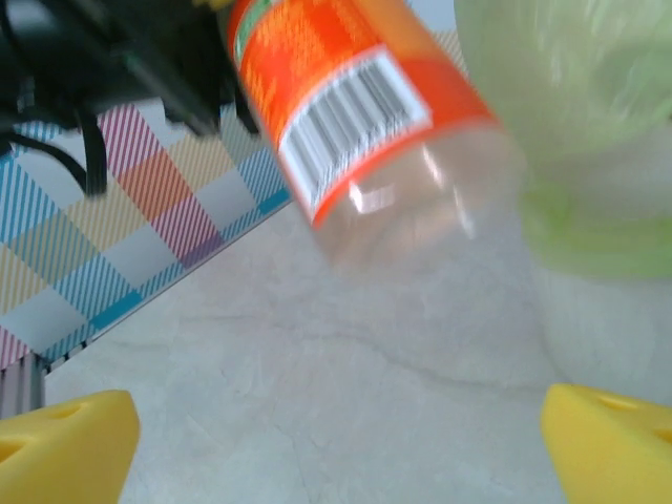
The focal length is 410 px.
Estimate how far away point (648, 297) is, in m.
0.190
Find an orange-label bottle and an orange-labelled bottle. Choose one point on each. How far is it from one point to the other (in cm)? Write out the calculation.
Orange-label bottle: pixel (349, 83), depth ≈ 9.7 cm
Orange-labelled bottle: pixel (397, 162), depth ≈ 9.1 cm
Difference in the image plane ≈ 2.2 cm
Depth difference = 9.7 − 9.1 = 0.6 cm
Distance = √(difference in the image plane² + depth difference²) = √(2.2² + 0.6²) = 2.3 cm
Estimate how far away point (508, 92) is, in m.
0.151
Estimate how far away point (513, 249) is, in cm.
45.1
